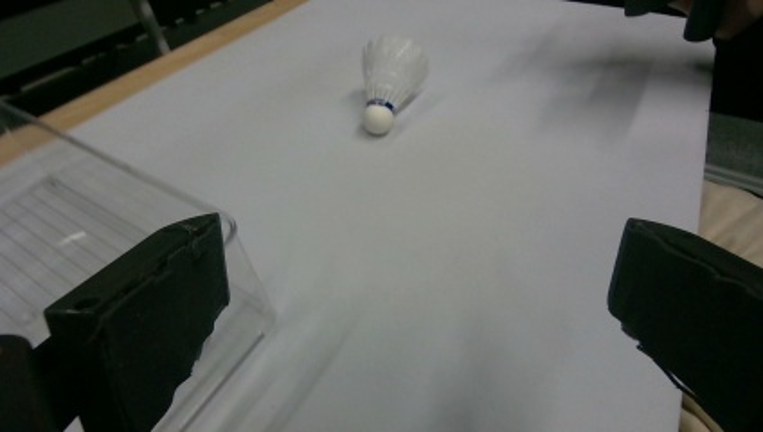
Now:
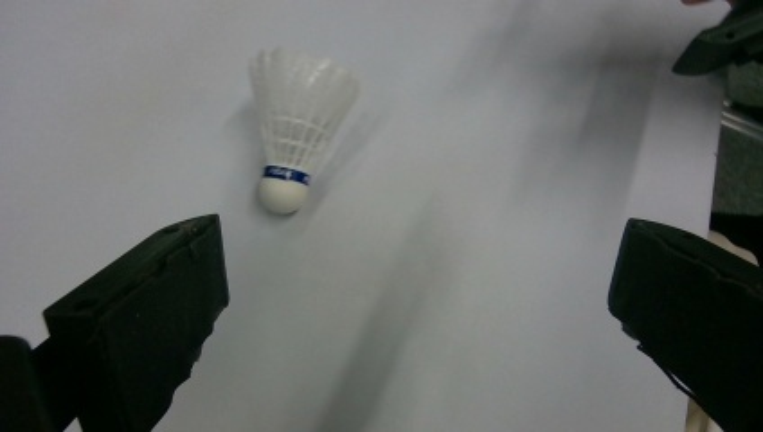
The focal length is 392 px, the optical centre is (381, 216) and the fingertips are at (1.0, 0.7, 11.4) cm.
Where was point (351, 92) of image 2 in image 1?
[424, 64]
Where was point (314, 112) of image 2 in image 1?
[400, 69]
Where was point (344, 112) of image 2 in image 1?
[420, 78]
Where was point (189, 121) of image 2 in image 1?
[319, 98]
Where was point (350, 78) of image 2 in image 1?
[423, 55]
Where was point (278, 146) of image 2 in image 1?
[377, 90]
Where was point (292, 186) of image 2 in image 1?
[385, 112]
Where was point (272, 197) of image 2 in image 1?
[371, 119]
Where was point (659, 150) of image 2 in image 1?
[656, 107]
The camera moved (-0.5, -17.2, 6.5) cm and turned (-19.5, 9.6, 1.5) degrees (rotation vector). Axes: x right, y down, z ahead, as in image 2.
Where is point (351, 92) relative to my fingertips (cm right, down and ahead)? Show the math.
In image 1: (424, 64)
Lens distortion: small
With the camera's turn undone = (424, 64) rotated by (19.5, -9.6, -1.5) degrees = (353, -121)
Disparity in y = -121 - 92 = -213 px
Pixels from centre = -121 - 216 = -337 px
Depth = (focal length * move down - pixels from centre * move ahead) / disparity = (392 * (-17.2) - (-337) * 6.5) / (-213) = (-6742.4 - (-2190.5)) / (-213) = -4551.9 / (-213) = 21.4 cm
Right of the camera = (x - centre x) * depth / focal length = (351 - 381) * 21.4 / 392 = -1.6 cm
Down from the camera = (y - centre y) * depth / focal length = (92 - 216) * 21.4 / 392 = -6.8 cm
Offset = (right, down, depth) - fingertips = (-1.6, -6.8, 21.4) - (1.0, 0.7, 11.4) = (-2.6, -7.5, 10.0) cm
Between the fingers? no
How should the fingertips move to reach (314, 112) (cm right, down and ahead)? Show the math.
In image 1: (400, 69)
Lens distortion: small
With the camera's turn undone = (400, 69) rotated by (19.5, -9.6, -1.5) degrees = (323, -116)
Disparity in y = -116 - 112 = -228 px
Pixels from centre = -116 - 216 = -332 px
Depth = (focal length * move down - pixels from centre * move ahead) / disparity = (392 * (-17.2) - (-332) * 6.5) / (-228) = (-6742.4 - (-2158)) / (-228) = -4584.4 / (-228) = 20.1 cm
Right of the camera = (x - centre x) * depth / focal length = (314 - 381) * 20.1 / 392 = -3.4 cm
Down from the camera = (y - centre y) * depth / focal length = (112 - 216) * 20.1 / 392 = -5.3 cm
Offset = (right, down, depth) - fingertips = (-3.4, -5.3, 20.1) - (1.0, 0.7, 11.4) = (-4.4, -6.0, 8.7) cm
Between the fingers? no
